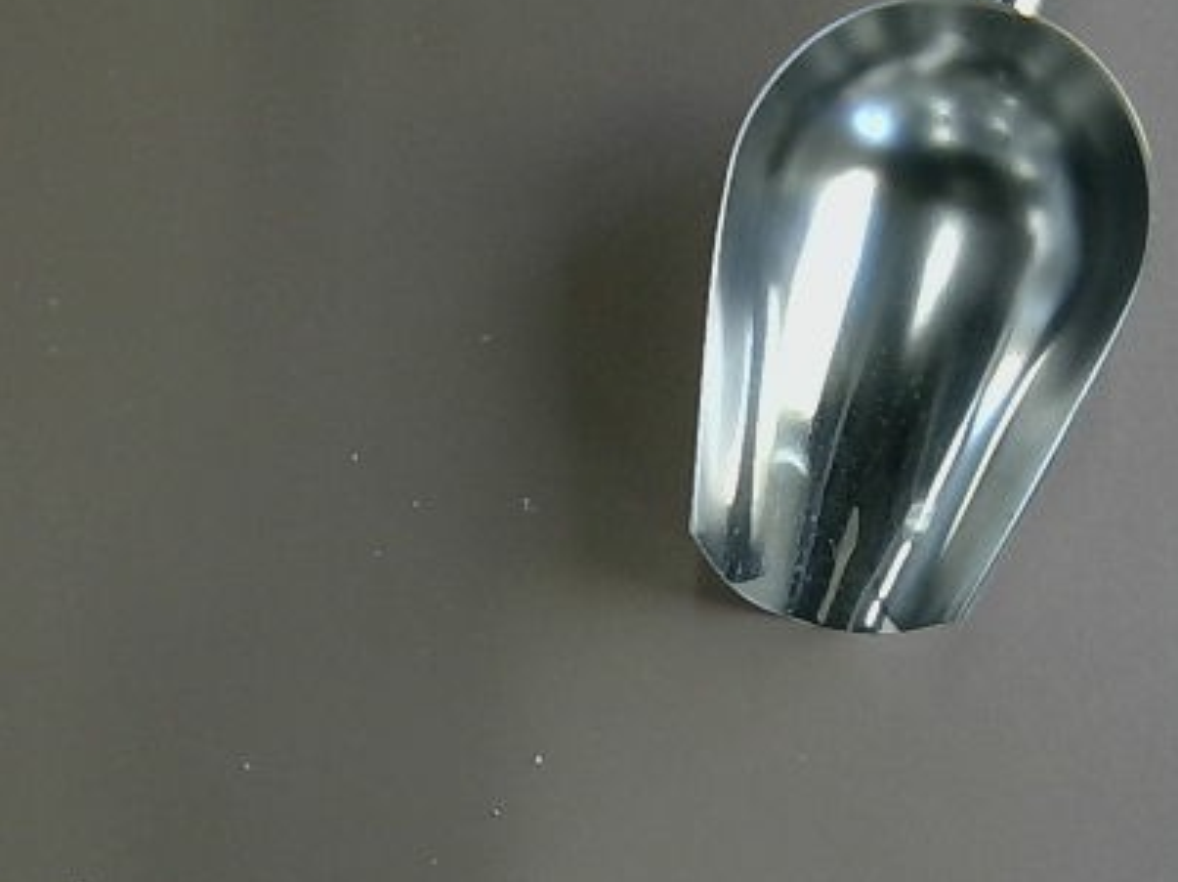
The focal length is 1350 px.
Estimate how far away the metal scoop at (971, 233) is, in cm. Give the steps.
Real size ≈ 9.6 cm
Edge pixels: (724, 196), (1141, 260)
Size in pixels = √((1141 − 724)² + (260 − 196)²) = 422 px
Depth = focal length × real size ÷ size in pixels = 1350 × 9.6 ÷ 422 = 30.7 cm
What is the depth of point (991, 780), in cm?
34.0
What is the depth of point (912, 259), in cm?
33.1
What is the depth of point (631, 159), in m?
0.34
